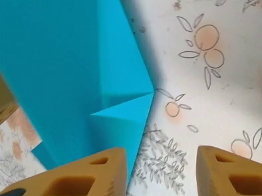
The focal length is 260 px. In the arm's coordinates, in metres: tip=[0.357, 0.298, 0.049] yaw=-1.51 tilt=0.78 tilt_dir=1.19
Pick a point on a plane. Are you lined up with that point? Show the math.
Plane: pixel (46, 25)
Spot straight below the gripper: (215, 128)
Gap right in the picture: about -0.076 m
Gap up in the picture: about 0.048 m
Picture right, in the arm's axes = (cos(yaw), sin(yaw)) = (cos(-1.51), sin(-1.51)) = (0.061, -0.998)
Picture up, in the arm's axes = (-sin(yaw), cos(yaw)) = (0.998, 0.061)
Move = gap right * picture right + gap up * picture up = -0.076 * (0.061, -0.998) + 0.048 * (0.998, 0.061) = (0.043, 0.079) m
New position = tip + move = (0.357, 0.298) + (0.043, 0.079) = (0.400, 0.377) m
Length of the move = sqrt(0.043^2 + 0.079^2) = 0.090 m
Lined up (within 0.02 m)? 0.090 >= 0.02, so no
